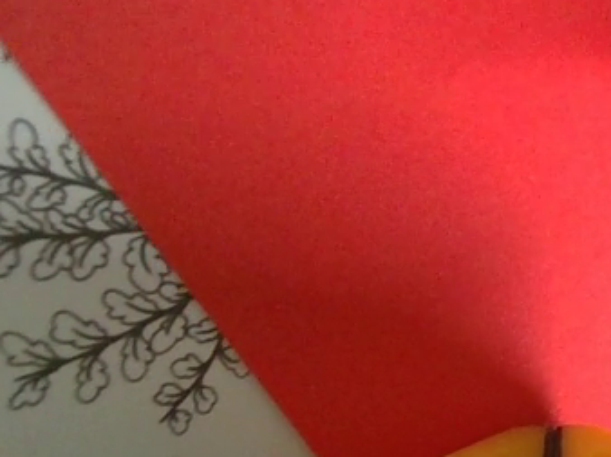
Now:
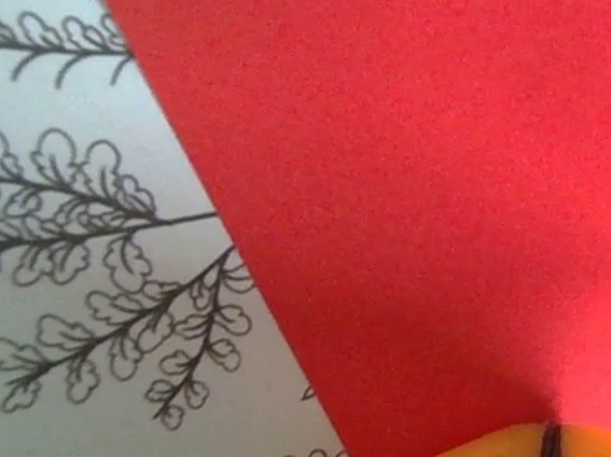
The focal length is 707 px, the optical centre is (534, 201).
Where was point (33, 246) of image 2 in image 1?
[54, 240]
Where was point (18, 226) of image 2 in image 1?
[41, 219]
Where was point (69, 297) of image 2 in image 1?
[86, 293]
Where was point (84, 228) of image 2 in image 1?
[106, 224]
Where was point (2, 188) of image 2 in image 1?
[28, 180]
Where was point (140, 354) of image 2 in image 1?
[151, 356]
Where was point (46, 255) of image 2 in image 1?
[66, 250]
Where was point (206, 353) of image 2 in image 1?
[218, 357]
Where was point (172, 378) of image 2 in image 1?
[182, 382]
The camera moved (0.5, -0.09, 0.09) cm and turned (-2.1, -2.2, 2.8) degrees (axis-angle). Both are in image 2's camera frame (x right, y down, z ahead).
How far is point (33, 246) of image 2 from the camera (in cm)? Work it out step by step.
Same point in image 1: (54, 240)
Lens distortion: too large to triangulate
Depth by eye ≈ 6.3 cm
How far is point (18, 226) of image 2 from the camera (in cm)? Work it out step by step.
Same point in image 1: (41, 219)
Lens distortion: too large to triangulate
Depth by eye ≈ 6.3 cm
